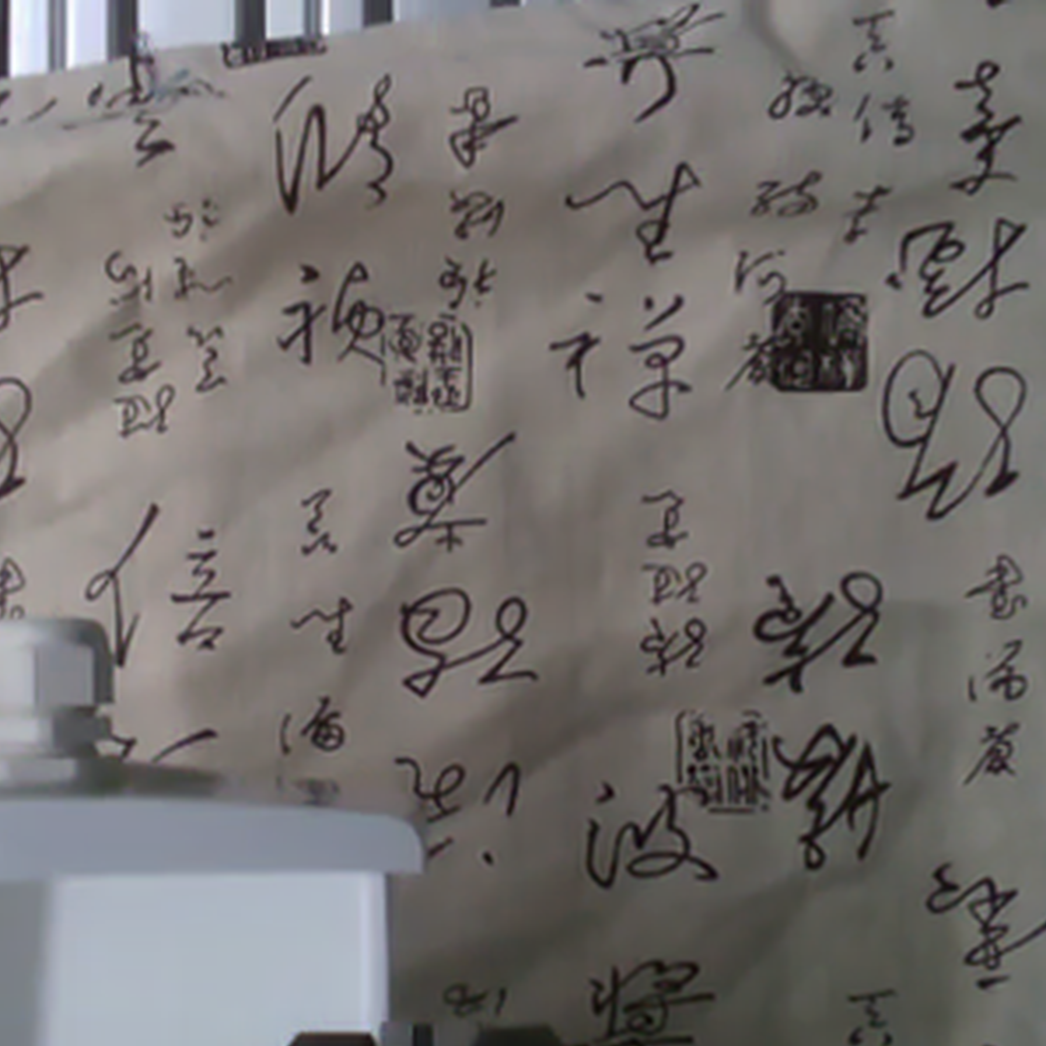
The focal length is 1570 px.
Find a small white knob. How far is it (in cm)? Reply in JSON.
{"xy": [40, 666], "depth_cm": 31.9}
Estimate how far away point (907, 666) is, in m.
0.48
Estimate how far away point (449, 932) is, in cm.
47.9
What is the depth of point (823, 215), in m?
0.48
